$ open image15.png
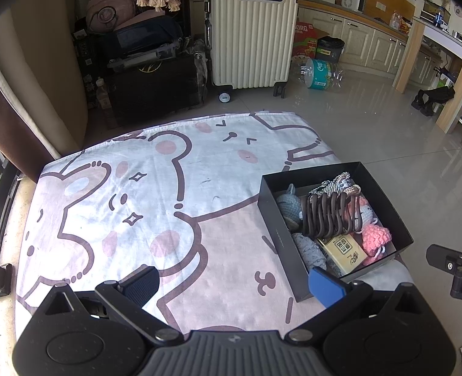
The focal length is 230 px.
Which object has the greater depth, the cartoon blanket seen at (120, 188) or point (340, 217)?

the cartoon blanket seen at (120, 188)

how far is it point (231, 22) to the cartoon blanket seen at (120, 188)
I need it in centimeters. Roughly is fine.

73cm

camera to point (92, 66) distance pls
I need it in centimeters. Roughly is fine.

83cm

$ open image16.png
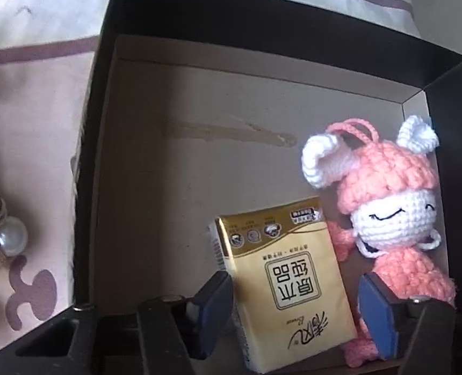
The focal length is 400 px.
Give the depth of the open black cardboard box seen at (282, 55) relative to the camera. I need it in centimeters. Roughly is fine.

21cm

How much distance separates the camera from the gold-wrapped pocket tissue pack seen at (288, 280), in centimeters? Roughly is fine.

18cm

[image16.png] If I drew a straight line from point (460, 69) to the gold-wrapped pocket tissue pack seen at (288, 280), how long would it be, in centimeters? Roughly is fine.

16cm

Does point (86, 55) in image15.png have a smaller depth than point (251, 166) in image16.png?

no

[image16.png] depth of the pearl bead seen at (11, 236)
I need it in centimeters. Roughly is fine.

17cm

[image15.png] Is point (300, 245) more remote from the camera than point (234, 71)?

no

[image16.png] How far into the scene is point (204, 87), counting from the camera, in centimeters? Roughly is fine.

22cm

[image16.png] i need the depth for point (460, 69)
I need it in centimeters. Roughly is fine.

20cm

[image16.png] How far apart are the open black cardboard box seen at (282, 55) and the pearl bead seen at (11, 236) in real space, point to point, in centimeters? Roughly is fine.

17cm

